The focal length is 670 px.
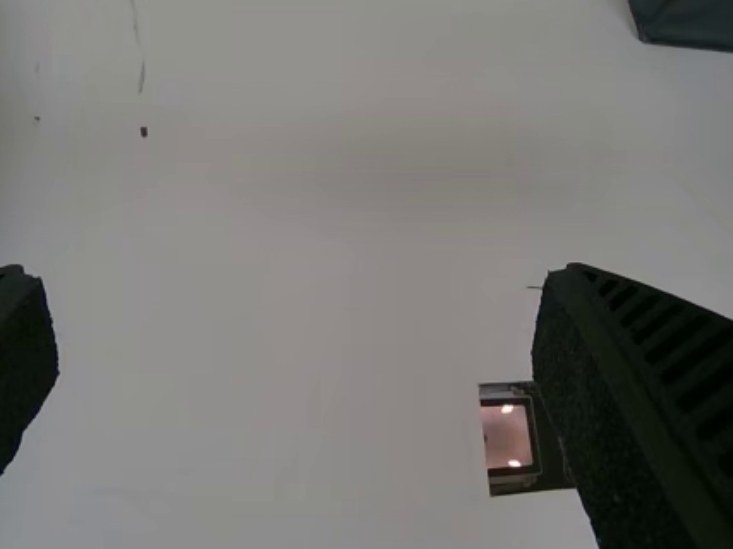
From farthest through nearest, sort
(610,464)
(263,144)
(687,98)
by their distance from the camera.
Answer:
(687,98)
(263,144)
(610,464)

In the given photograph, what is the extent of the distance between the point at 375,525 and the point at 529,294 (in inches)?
6.44

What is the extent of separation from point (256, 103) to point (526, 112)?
18.4cm

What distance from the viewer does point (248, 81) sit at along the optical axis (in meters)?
0.403

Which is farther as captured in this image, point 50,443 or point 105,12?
point 105,12

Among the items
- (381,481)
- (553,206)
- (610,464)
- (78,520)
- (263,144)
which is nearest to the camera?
(610,464)

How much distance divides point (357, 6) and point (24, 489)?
0.346 metres

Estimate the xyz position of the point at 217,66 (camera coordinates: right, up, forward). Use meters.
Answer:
(-0.092, 0.128, 0.400)

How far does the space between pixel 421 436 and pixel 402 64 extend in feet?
0.775

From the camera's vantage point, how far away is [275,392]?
1.179 ft

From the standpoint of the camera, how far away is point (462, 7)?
0.464 meters

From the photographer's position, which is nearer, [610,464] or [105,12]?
[610,464]

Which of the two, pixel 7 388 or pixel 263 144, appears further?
pixel 263 144

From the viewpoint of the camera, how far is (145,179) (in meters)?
0.369

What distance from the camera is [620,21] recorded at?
0.501 metres

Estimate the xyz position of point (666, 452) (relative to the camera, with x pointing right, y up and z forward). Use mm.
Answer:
(34, -20, 78)

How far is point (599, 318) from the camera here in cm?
10.0

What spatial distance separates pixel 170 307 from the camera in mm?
355

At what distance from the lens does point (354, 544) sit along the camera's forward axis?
13.79 inches

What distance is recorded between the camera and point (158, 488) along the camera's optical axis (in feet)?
1.088

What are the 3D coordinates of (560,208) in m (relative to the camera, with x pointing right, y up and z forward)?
(0.126, 0.044, 0.440)

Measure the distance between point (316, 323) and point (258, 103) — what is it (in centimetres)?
13.9

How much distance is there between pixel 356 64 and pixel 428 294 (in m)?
0.157
